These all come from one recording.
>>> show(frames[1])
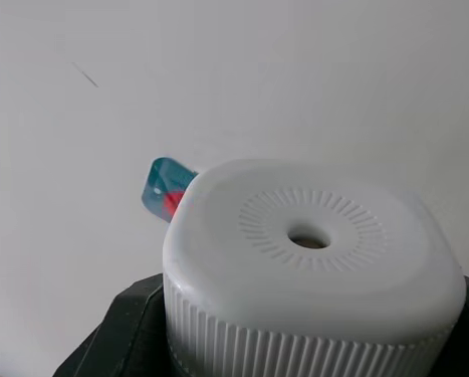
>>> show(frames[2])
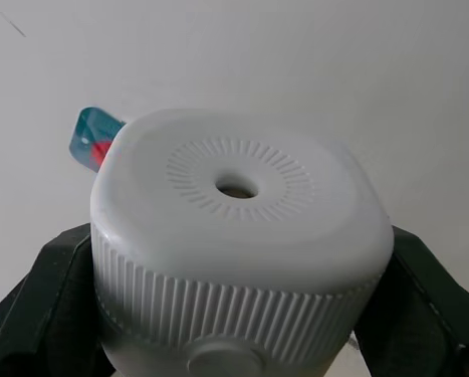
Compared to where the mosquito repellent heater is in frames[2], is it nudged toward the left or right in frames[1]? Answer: right
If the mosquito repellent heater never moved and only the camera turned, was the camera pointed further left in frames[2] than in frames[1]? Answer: no
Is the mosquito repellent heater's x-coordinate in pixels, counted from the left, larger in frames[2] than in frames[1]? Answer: no
